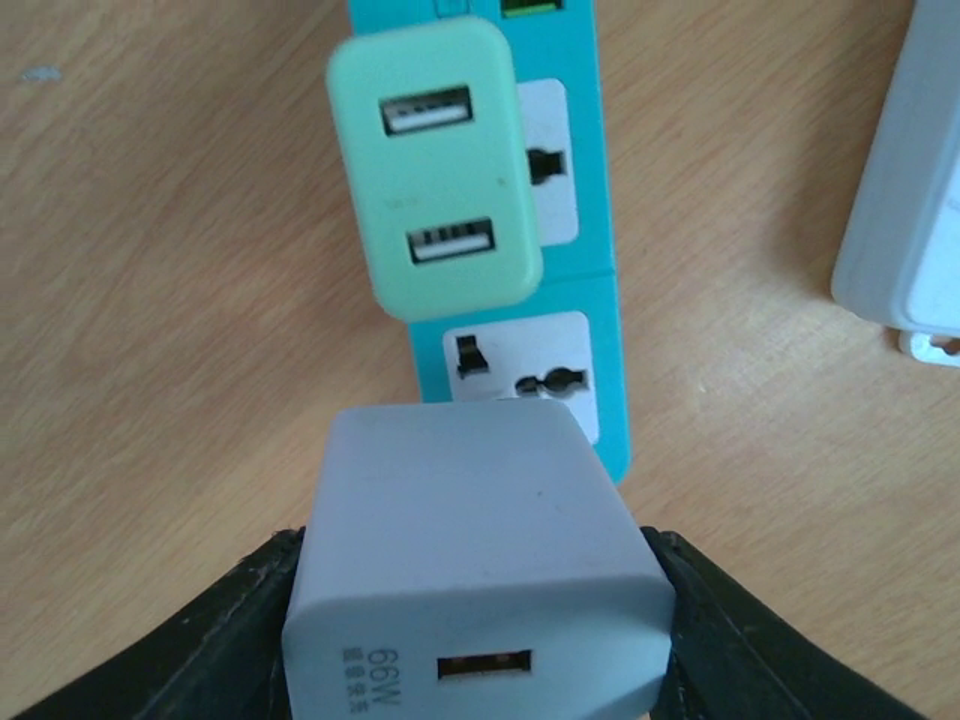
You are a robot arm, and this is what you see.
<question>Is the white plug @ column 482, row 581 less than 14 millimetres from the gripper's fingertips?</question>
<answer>No.</answer>
